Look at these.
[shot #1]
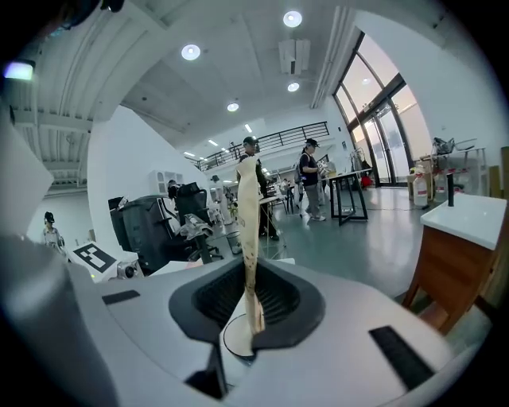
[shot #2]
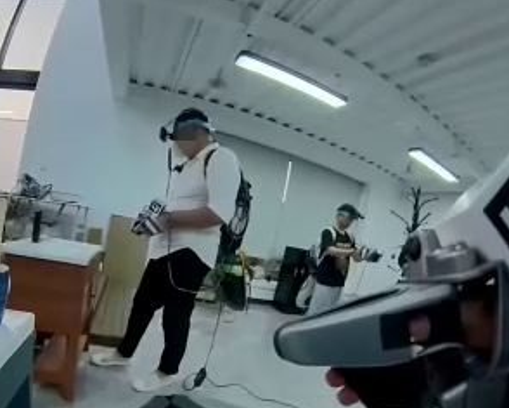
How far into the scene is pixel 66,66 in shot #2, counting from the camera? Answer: ~3.04 metres
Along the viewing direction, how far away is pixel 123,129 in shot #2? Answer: ~3.38 metres
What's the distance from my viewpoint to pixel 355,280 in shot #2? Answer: ~4.90 metres
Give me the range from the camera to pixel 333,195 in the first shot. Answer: ~1.90 metres
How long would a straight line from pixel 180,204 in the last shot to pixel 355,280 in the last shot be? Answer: ~4.48 metres
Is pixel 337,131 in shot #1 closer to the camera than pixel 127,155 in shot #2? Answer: no
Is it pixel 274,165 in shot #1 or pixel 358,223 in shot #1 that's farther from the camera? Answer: pixel 274,165 in shot #1
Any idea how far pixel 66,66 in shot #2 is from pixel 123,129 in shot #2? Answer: ~1.29 metres
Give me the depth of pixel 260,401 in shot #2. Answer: ~1.42 metres
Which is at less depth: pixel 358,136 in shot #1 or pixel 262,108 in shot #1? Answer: pixel 358,136 in shot #1
